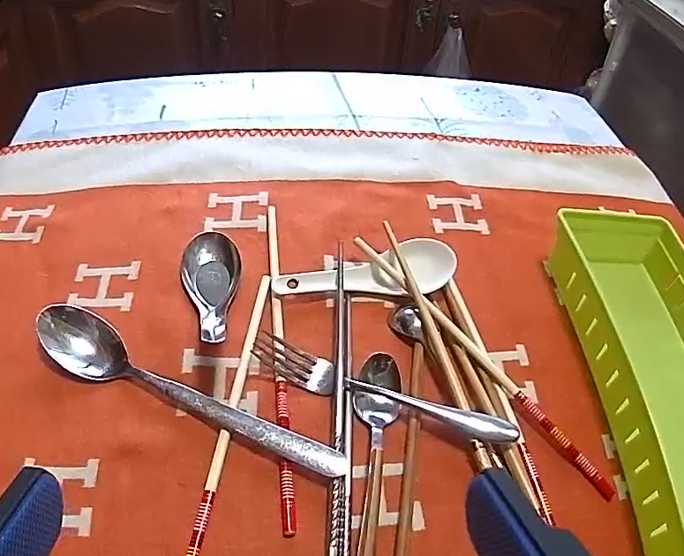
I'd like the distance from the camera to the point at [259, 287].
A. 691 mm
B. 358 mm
B
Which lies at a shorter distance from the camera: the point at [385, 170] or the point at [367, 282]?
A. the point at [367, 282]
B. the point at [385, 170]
A
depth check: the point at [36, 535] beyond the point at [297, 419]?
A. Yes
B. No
B
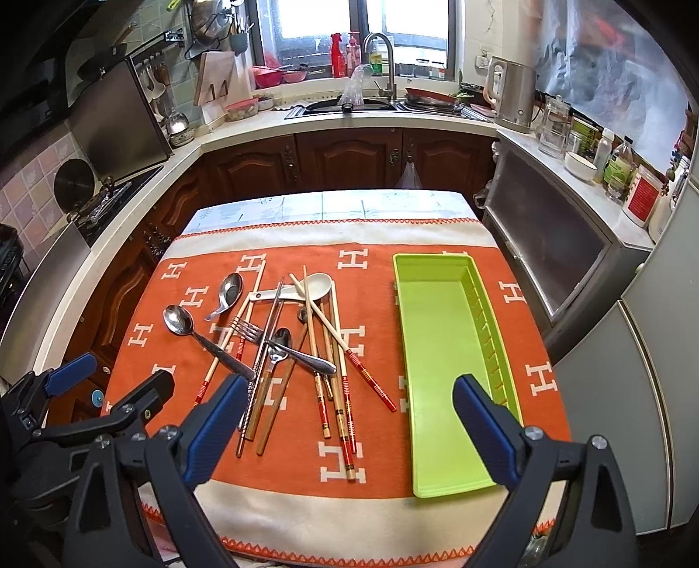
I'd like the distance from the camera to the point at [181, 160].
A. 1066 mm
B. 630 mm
B
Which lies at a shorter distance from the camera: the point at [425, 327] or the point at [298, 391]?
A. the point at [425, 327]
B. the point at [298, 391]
B
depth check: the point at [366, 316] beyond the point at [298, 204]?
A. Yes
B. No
B
